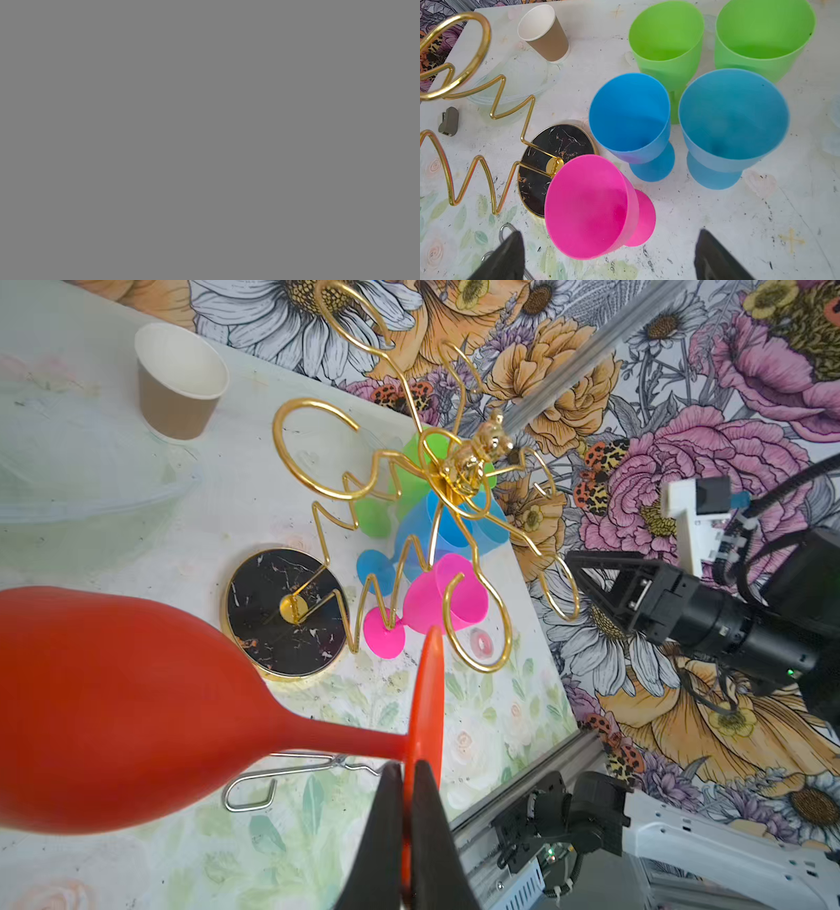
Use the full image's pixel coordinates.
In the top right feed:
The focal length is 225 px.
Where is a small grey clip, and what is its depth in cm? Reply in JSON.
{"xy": [448, 120], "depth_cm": 53.6}
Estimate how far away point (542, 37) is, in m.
0.439
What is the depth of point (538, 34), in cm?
48.1
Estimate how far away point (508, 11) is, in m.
0.678
